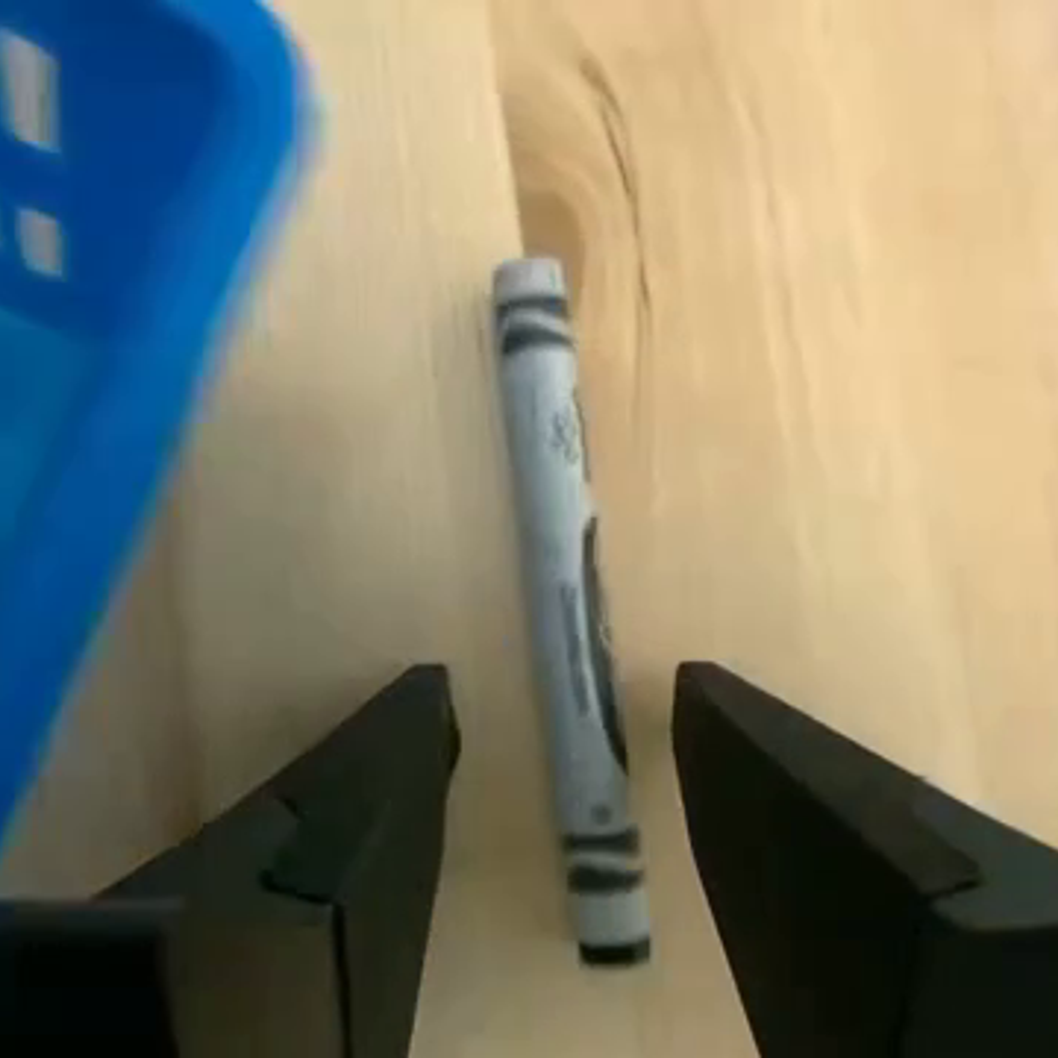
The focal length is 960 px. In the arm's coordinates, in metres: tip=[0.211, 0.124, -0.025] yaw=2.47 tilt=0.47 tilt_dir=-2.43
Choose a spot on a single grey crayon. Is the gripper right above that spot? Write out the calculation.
Single grey crayon: at (565, 633)
Where the gripper would land: (572, 696)
Gap right in the picture ~ -0.003 m
Gap up in the picture ~ 0.008 m
Picture right, in the arm's axes = (cos(yaw), sin(yaw)) = (cos(2.47), sin(2.47)) = (-0.783, 0.622)
Picture up, in the arm's axes = (-sin(yaw), cos(yaw)) = (-0.622, -0.783)
Move = gap right * picture right + gap up * picture up = -0.003 * (-0.783, 0.622) + 0.008 * (-0.622, -0.783) = (-0.003, -0.008) m
Target = tip + move = (0.211, 0.124) + (-0.003, -0.008) = (0.208, 0.116) m
Length of the move = sqrt((-0.003)**2 + (-0.008)**2) = 0.009 m
Lined up (within 0.02 m)? 0.009 < 0.02, so yes
